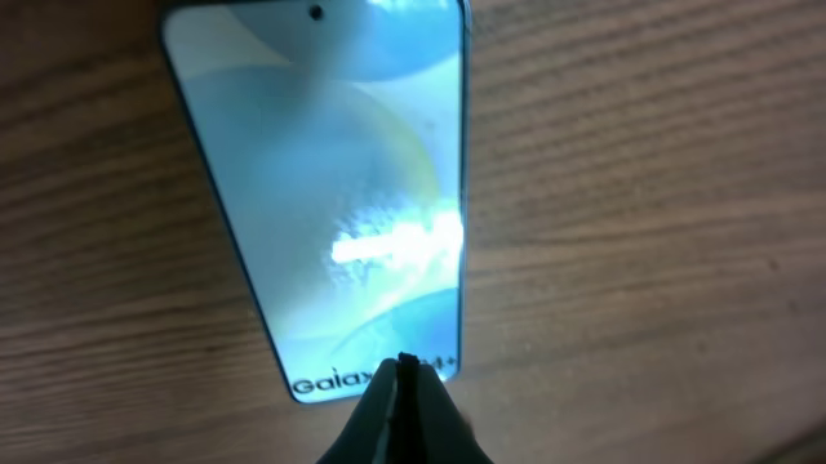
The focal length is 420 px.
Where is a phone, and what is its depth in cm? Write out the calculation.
Location: (323, 193)
Edges: (217, 201), (466, 201)
Size in pixels = 466 - 217 = 249 px
Real size ≈ 7.5 cm
Depth = focal length · real size / size in pixels = 420 · 7.5 / 249 = 12.7 cm
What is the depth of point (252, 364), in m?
0.17
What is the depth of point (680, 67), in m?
0.13
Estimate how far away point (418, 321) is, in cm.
16.3
